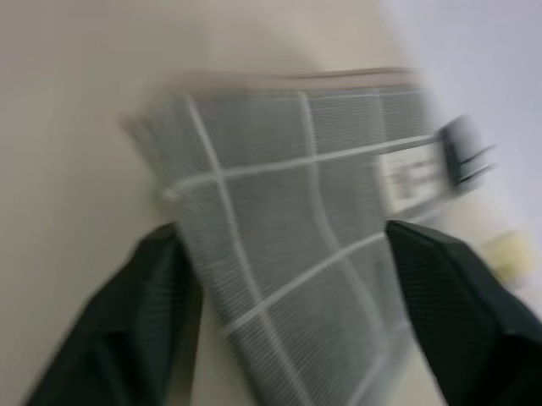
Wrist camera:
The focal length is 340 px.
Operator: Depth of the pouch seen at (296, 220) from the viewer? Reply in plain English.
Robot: Roughly 106 millimetres from the viewpoint.
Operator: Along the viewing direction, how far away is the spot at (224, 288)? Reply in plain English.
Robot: About 78 millimetres.
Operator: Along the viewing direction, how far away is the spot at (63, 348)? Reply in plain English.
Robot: It's roughly 61 millimetres from the lens.
